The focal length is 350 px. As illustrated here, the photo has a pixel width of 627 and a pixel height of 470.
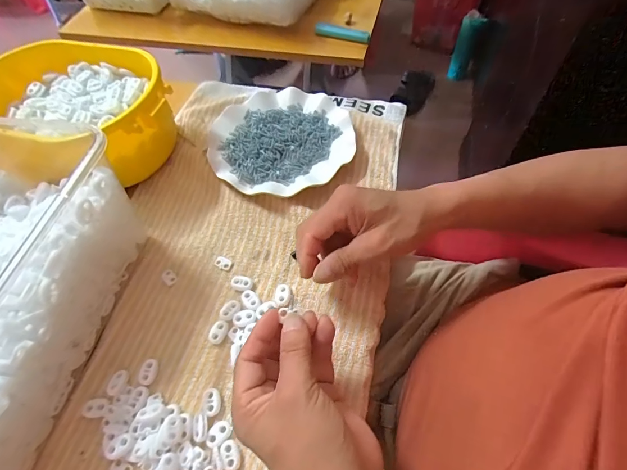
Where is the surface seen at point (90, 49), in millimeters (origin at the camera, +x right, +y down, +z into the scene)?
(-281, -234, 440)

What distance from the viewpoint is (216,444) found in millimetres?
285

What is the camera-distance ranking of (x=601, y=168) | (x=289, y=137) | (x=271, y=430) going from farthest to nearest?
(x=289, y=137), (x=601, y=168), (x=271, y=430)

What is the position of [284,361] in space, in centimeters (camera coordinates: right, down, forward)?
(-2.0, 8.7, 23.9)

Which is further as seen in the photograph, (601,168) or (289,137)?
(289,137)

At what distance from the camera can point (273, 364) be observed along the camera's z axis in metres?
0.275

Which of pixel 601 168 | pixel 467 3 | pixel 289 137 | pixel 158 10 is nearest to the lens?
pixel 601 168

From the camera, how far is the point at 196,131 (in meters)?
0.486

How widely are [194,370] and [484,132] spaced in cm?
94.5

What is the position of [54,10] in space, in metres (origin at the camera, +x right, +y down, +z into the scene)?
(-1.252, -1.083, 1.691)

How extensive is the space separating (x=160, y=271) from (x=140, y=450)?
0.167 m

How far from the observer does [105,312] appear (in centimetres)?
33.8

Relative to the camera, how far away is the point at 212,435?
0.289m

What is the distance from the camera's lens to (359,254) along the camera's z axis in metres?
0.290

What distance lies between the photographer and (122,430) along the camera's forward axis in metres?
0.292

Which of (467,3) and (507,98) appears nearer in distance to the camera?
(507,98)

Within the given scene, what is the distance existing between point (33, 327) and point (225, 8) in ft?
1.937

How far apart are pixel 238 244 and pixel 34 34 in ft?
7.686

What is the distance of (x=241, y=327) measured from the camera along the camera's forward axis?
33.8 cm

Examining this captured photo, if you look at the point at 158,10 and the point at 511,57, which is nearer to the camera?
the point at 158,10

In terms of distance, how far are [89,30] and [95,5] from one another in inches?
1.98

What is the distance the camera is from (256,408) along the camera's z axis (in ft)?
0.766

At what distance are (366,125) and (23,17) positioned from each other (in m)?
2.316
